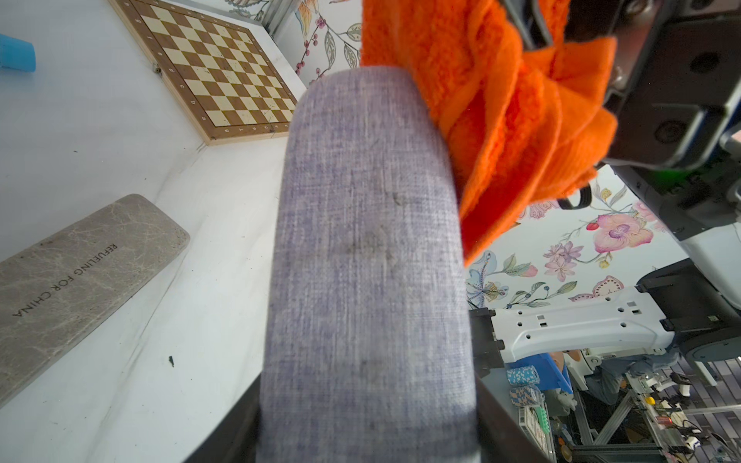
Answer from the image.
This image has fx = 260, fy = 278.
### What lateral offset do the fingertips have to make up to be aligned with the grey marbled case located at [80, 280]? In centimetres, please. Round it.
left by 22 cm

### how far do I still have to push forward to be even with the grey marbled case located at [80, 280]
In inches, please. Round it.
4 in

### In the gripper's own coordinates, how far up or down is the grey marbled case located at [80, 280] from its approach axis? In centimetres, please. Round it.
down by 4 cm

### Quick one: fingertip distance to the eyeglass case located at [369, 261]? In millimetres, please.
48 mm

